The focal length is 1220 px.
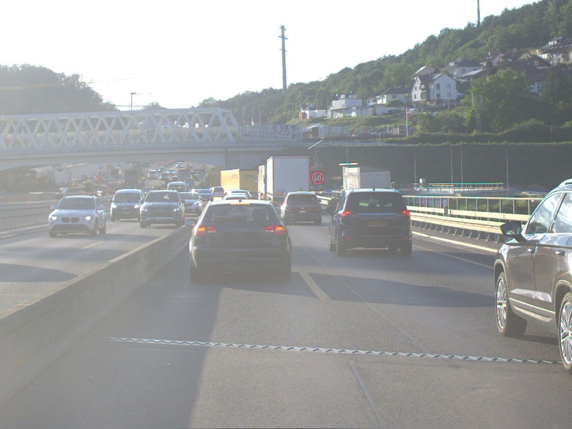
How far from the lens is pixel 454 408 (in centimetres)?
861

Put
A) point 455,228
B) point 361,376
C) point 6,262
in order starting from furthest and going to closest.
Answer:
point 455,228
point 6,262
point 361,376

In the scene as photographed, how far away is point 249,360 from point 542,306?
2706 mm

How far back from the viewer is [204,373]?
1040 cm

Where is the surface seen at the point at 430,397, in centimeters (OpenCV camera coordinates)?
(108, 136, 917)

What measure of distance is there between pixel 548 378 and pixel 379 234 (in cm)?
1839

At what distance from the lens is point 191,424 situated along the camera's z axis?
8.19 metres

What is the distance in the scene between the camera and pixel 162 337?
43.0ft

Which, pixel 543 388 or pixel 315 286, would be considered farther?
pixel 315 286

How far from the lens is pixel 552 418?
8353 millimetres

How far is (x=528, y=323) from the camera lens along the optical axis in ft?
39.3

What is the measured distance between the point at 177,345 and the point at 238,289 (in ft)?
23.2

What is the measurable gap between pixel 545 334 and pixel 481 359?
3.39ft

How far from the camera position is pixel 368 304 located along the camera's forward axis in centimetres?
1658

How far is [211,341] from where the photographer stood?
1265 cm

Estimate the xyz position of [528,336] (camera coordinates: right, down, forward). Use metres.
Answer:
(2.34, 1.17, 11.83)

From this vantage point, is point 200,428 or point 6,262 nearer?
point 200,428

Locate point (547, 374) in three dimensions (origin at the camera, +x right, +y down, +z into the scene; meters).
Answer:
(2.15, 1.30, 10.12)

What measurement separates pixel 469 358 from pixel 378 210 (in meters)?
17.4

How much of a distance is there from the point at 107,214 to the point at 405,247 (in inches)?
779

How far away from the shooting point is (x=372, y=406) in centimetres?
890

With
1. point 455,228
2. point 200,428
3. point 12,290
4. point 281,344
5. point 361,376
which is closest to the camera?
point 200,428
